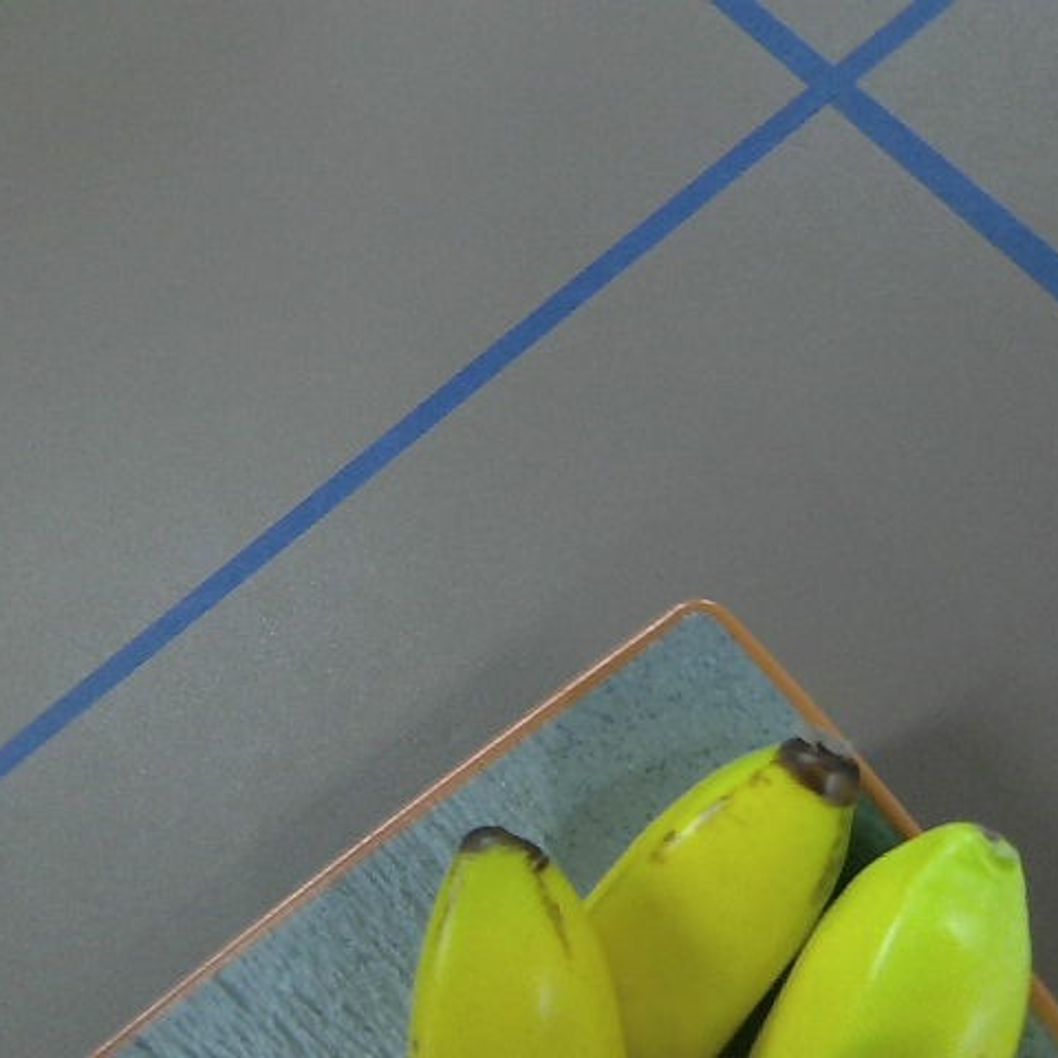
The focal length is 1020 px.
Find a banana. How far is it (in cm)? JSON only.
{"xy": [510, 975], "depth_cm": 16.2}
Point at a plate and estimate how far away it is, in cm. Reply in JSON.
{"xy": [693, 693], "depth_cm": 22.0}
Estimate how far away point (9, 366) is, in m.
0.406
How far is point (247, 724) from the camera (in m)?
0.321
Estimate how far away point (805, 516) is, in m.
0.287
